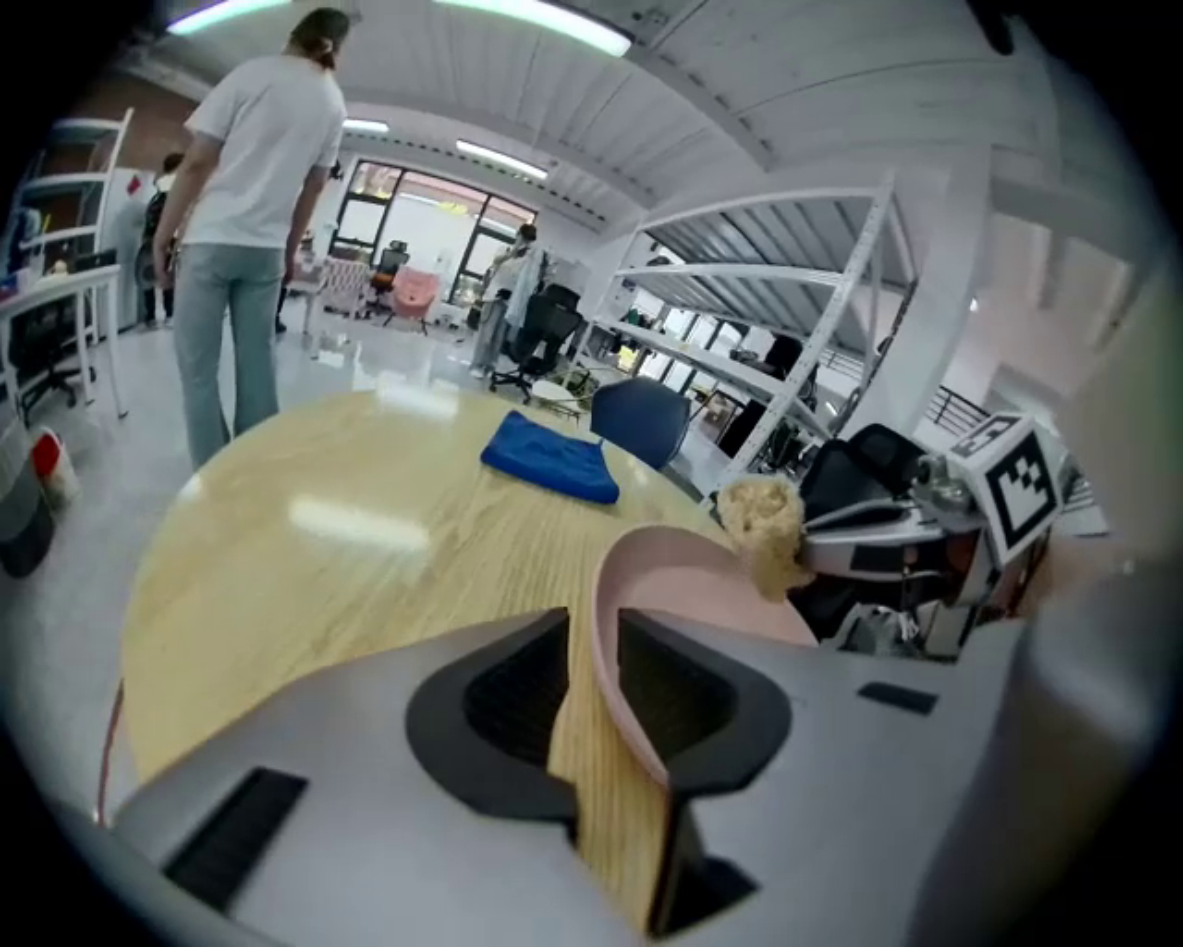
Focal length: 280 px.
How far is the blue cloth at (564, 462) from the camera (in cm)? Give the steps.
Physical size: about 15.4 cm
Edges: (494, 435), (615, 483)
Size in pixels = sqrt((615 - 494)^2 + (483 - 435)^2) = 130 px
Distance from the camera = focal length * physical size / size in pixels = 280 * 15.4 / 130 = 33.2 cm
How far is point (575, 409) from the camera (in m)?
1.613
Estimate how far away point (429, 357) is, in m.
2.990
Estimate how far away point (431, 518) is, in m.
0.195
